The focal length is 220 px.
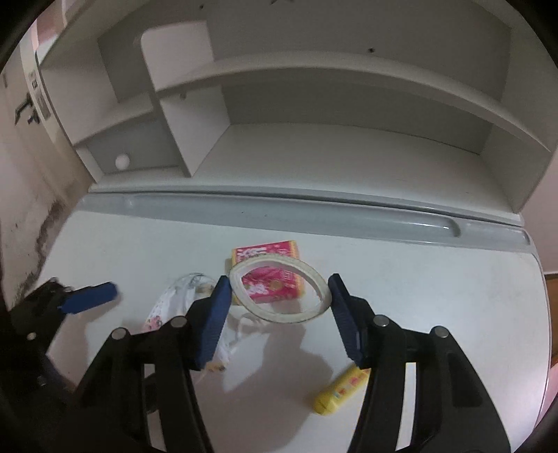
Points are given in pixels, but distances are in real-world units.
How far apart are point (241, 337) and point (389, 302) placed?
0.381 feet

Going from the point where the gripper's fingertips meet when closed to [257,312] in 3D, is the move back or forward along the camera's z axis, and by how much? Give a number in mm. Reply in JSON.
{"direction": "back", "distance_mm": 20}

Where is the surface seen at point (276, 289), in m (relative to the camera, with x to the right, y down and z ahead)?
(-0.003, 0.041, 0.144)

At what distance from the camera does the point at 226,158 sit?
0.888ft

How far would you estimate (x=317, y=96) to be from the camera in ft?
0.882

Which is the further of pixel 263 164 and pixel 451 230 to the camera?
pixel 263 164

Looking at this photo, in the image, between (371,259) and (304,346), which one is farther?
(371,259)

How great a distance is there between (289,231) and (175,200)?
0.147 metres

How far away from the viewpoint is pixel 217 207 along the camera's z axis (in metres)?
0.222

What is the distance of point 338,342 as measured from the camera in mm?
134

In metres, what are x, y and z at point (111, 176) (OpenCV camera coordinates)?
(-0.315, -0.099, 0.300)

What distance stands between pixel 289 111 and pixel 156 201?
233 millimetres

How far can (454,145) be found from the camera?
256mm

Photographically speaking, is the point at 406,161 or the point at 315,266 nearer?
the point at 315,266

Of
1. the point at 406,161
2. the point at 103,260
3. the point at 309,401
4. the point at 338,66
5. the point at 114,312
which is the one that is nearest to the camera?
the point at 309,401

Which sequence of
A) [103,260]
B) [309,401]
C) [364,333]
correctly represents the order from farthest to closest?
[103,260]
[309,401]
[364,333]

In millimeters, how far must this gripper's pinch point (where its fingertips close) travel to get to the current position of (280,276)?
19

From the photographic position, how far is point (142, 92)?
28.2cm

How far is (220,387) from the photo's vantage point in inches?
4.68

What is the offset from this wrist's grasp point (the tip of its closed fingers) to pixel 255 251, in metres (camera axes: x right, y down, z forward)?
(-0.020, -0.020, 0.036)

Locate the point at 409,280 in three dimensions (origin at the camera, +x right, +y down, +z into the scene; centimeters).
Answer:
(10.8, 4.3, 15.3)

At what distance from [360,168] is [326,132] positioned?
0.296ft

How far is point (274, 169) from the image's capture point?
9.63 inches

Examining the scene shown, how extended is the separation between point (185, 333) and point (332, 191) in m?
0.189

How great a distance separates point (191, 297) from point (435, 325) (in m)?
0.193

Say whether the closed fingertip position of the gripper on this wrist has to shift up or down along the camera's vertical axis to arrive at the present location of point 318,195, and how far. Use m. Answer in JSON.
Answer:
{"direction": "up", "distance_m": 0.071}

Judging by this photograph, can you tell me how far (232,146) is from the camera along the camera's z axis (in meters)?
0.288
